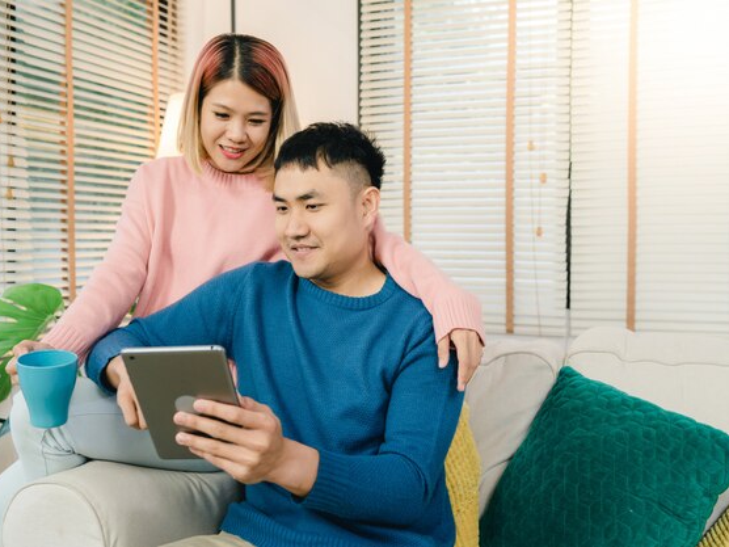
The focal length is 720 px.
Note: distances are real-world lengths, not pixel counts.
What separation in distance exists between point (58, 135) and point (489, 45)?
183 centimetres

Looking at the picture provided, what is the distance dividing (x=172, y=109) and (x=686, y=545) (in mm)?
2326

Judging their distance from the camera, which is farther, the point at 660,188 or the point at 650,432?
the point at 660,188

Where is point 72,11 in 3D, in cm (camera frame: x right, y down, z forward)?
(-110, -99, 269)

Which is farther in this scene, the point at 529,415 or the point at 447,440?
the point at 529,415

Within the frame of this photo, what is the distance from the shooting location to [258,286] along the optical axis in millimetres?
1386

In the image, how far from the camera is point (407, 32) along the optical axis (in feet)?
10.7

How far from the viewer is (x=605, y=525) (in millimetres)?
1407

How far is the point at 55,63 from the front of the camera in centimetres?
262

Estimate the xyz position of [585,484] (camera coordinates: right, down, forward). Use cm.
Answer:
(45, 43, 146)

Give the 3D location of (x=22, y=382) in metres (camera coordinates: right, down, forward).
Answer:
(-0.51, 0.16, 1.07)

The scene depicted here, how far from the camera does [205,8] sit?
11.5ft

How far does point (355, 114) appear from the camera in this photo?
3.38 metres

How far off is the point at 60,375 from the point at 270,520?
0.44 meters

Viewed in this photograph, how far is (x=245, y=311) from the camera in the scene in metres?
1.36

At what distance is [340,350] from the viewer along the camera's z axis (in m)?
1.27

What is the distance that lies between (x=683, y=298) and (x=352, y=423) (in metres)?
2.18

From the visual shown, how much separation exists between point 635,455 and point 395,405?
601 millimetres

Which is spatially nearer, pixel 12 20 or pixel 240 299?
pixel 240 299

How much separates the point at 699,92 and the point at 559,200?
67 centimetres

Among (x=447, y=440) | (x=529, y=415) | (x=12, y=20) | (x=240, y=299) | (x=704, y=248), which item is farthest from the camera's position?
(x=704, y=248)

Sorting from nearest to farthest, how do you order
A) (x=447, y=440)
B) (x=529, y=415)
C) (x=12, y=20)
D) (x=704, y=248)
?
(x=447, y=440), (x=529, y=415), (x=12, y=20), (x=704, y=248)

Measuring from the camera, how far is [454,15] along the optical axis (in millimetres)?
3204
